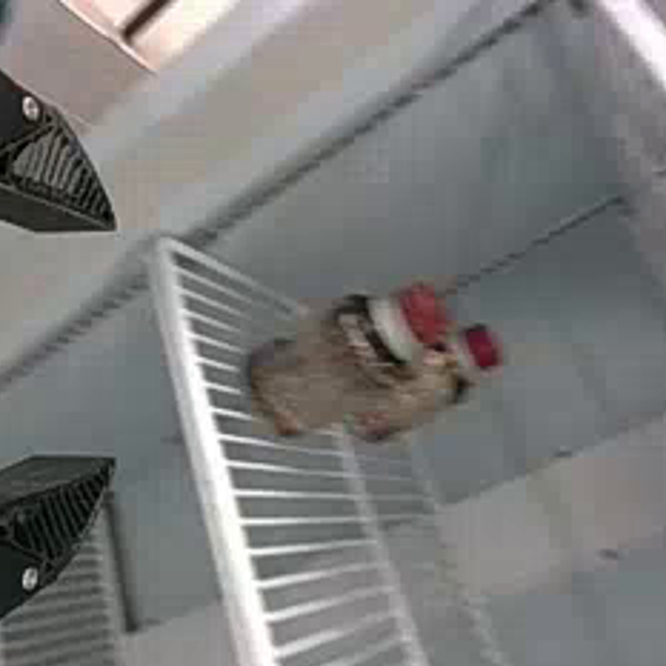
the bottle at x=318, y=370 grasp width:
54 millimeters.
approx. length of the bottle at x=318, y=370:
128 millimeters.
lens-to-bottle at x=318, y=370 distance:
369 millimeters.
